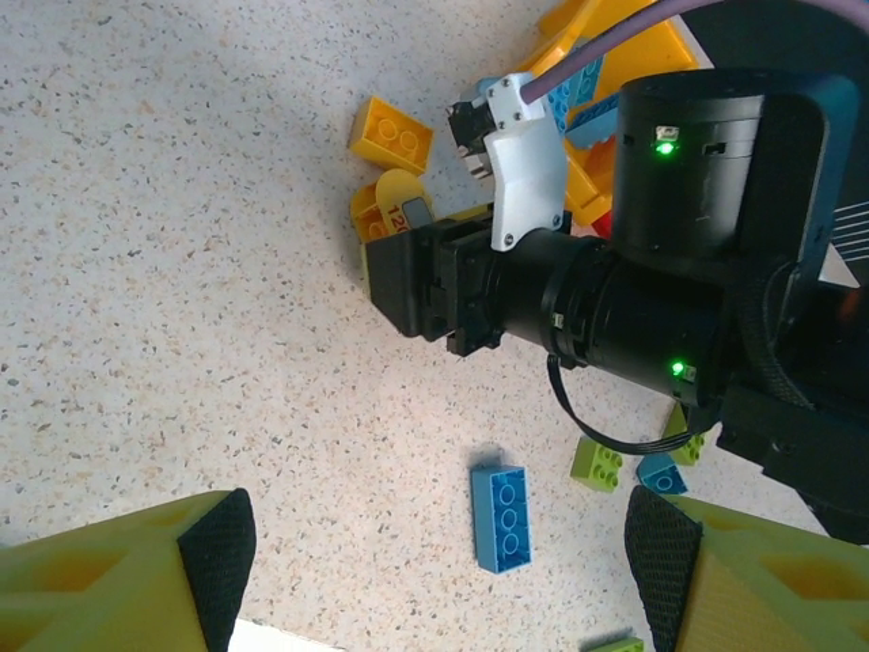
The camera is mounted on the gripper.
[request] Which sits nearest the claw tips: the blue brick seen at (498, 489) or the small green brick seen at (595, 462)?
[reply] It's the blue brick.
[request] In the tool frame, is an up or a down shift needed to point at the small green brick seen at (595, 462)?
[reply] The gripper should go down.
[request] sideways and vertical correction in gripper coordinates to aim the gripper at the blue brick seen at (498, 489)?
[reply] It's 0.038 m to the right and 0.183 m down in the gripper's frame.
